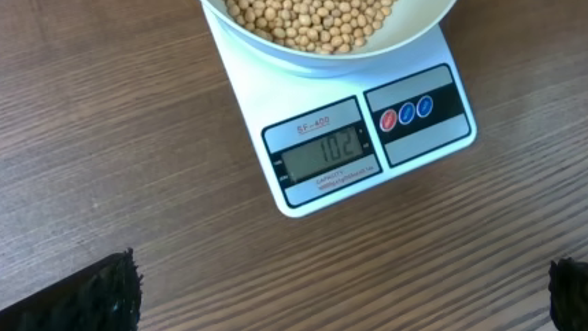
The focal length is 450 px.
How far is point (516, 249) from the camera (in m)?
0.329
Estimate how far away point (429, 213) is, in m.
0.320
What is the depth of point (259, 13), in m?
0.263
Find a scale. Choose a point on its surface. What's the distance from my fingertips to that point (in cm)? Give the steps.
Where the fingertips would meet: at (352, 280), depth ≈ 9.5 cm
Scale: at (350, 128), depth ≈ 29.9 cm
Forward = object depth − fingertip depth = 29.9 − 9.5 = 20.4 cm
Right of the fingertips ≈ -0.3 cm
Down from the fingertips ≈ -3.0 cm
Distance = √(forward² + right² + down²) = √(20.4² + (-0.3)² + (-3.0)²) = 20.6 cm
